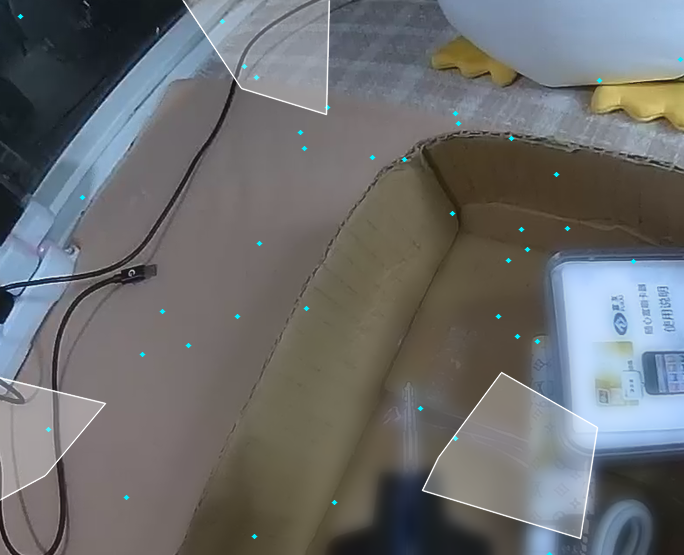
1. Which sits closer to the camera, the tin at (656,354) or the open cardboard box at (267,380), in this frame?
the tin
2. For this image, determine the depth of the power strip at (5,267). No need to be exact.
~361 mm
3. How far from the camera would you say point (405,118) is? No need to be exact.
~299 mm
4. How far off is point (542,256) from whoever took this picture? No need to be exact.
~213 mm
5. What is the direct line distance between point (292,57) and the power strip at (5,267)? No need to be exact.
~273 mm
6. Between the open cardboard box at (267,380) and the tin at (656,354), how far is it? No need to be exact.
~126 mm
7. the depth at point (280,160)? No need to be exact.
~331 mm
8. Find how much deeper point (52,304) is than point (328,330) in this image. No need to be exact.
~194 mm
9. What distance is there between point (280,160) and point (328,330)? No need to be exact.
~169 mm
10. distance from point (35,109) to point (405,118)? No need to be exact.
~351 mm
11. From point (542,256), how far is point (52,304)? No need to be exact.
~361 mm
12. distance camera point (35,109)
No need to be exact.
~426 mm
